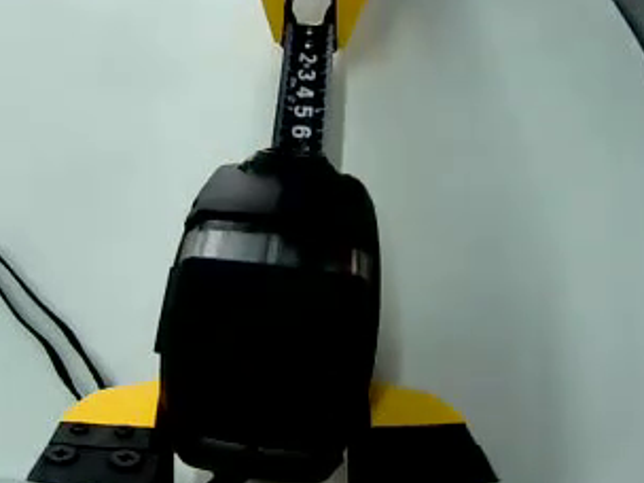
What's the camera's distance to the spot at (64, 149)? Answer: 0.190 m
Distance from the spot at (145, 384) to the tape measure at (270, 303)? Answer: 0.045 m
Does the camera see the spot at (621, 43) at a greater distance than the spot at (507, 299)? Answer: Yes
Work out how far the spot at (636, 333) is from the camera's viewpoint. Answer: 0.171 m
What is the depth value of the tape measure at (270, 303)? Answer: 0.083 m
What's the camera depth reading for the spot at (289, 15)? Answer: 0.193 m
